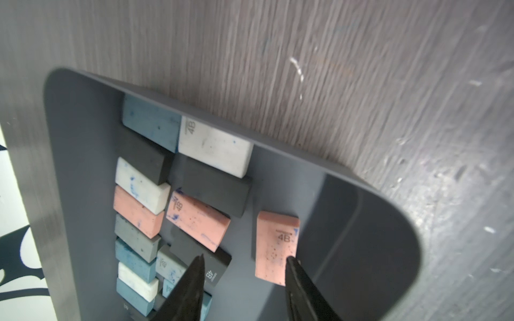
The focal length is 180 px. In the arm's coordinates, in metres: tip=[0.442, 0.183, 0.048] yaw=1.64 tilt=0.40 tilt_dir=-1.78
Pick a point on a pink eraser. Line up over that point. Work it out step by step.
Pink eraser: at (277, 228)
Where the gripper would land: (261, 239)
Error right in the picture ~ 0.009 m
Error up in the picture ~ 0.010 m
Picture right, in the arm's axes = (cos(yaw), sin(yaw)) = (cos(1.64), sin(1.64)) = (-0.069, 0.998)
Picture up, in the arm's axes = (-sin(yaw), cos(yaw)) = (-0.998, -0.069)
Move = error right * picture right + error up * picture up = 0.009 * (-0.069, 0.998) + 0.010 * (-0.998, -0.069) = (-0.011, 0.008) m
New position = tip + move = (0.442, 0.183) + (-0.011, 0.008) = (0.431, 0.191) m
Length of the move = sqrt((-0.011)**2 + 0.008**2) = 0.014 m
Already lined up (within 0.02 m)? 0.014 < 0.02, so yes
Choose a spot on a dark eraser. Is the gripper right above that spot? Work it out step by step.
Dark eraser: at (213, 186)
Where the gripper would land: (261, 239)
Error right in the picture ~ -0.033 m
Error up in the picture ~ 0.027 m
Picture right, in the arm's axes = (cos(yaw), sin(yaw)) = (cos(1.64), sin(1.64)) = (-0.069, 0.998)
Picture up, in the arm's axes = (-sin(yaw), cos(yaw)) = (-0.998, -0.069)
Move = error right * picture right + error up * picture up = -0.033 * (-0.069, 0.998) + 0.027 * (-0.998, -0.069) = (-0.025, -0.035) m
New position = tip + move = (0.442, 0.183) + (-0.025, -0.035) = (0.417, 0.148) m
Length of the move = sqrt((-0.025)**2 + (-0.035)**2) = 0.043 m
Lined up (within 0.02 m)? 0.043 >= 0.02, so no
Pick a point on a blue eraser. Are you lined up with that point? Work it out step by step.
Blue eraser: at (148, 119)
Where the gripper would land: (261, 239)
Error right in the picture ~ -0.080 m
Error up in the picture ~ 0.064 m
Picture right, in the arm's axes = (cos(yaw), sin(yaw)) = (cos(1.64), sin(1.64)) = (-0.069, 0.998)
Picture up, in the arm's axes = (-sin(yaw), cos(yaw)) = (-0.998, -0.069)
Move = error right * picture right + error up * picture up = -0.080 * (-0.069, 0.998) + 0.064 * (-0.998, -0.069) = (-0.058, -0.084) m
New position = tip + move = (0.442, 0.183) + (-0.058, -0.084) = (0.384, 0.099) m
Length of the move = sqrt((-0.058)**2 + (-0.084)**2) = 0.102 m
Lined up (within 0.02 m)? 0.102 >= 0.02, so no
